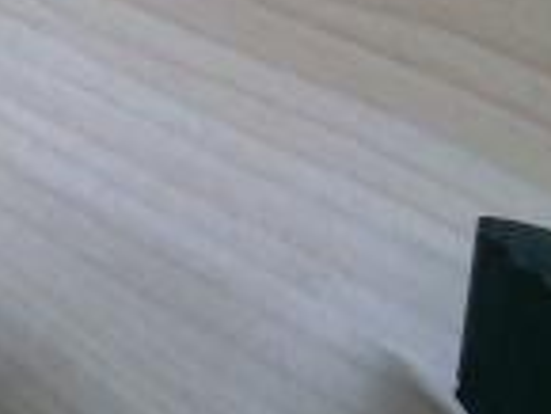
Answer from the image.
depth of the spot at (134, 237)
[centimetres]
12.1 cm
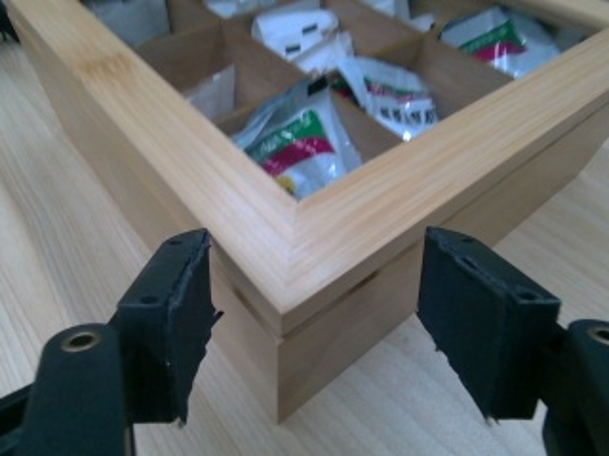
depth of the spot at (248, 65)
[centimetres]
19.9 cm
